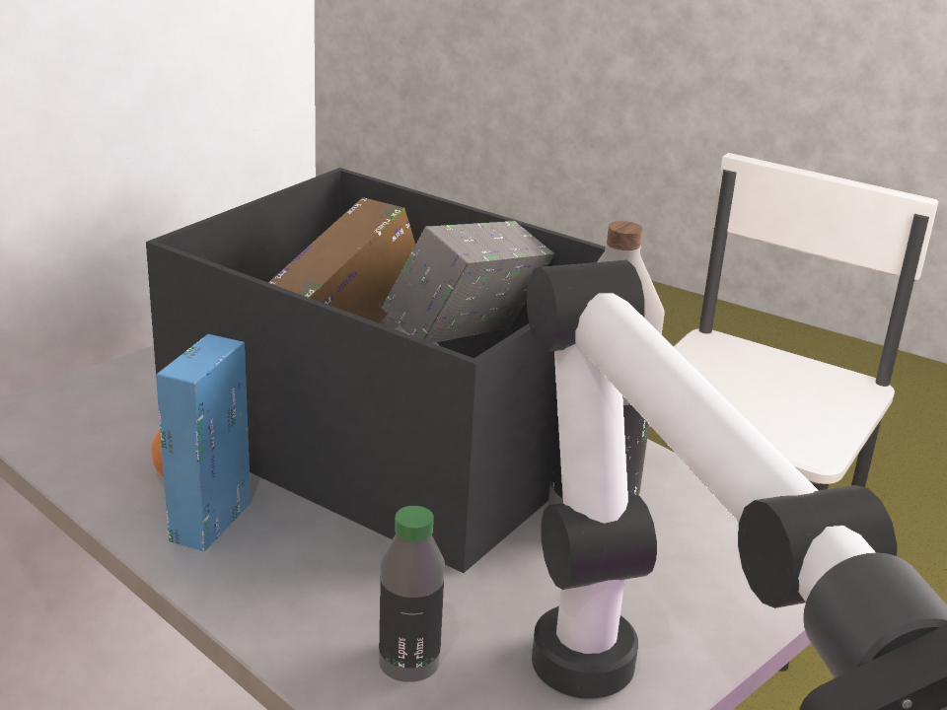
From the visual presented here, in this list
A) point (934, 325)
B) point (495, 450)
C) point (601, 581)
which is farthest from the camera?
point (934, 325)

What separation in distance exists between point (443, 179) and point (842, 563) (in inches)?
145.26

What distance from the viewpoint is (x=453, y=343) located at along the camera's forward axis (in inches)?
57.07

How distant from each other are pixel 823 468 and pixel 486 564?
1.192 m

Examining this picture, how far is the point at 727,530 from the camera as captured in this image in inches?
48.47

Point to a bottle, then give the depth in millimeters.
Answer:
[411,599], 978 millimeters

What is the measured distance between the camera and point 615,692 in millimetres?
1012

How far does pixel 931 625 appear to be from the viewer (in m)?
0.629

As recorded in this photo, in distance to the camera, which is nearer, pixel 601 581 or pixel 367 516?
pixel 601 581

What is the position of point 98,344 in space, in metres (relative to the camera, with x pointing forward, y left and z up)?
(1.528, 0.462, 0.013)

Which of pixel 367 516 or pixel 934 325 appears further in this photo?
pixel 934 325

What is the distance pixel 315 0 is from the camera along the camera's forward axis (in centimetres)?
429.6

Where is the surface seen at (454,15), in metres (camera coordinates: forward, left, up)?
(4.025, 0.062, 1.102)

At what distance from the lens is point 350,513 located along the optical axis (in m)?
1.209

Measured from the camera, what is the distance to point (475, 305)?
1.254 meters

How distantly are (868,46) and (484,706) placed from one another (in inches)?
111.69

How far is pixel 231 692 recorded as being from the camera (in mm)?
1948

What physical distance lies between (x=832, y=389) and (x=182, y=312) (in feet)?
5.158
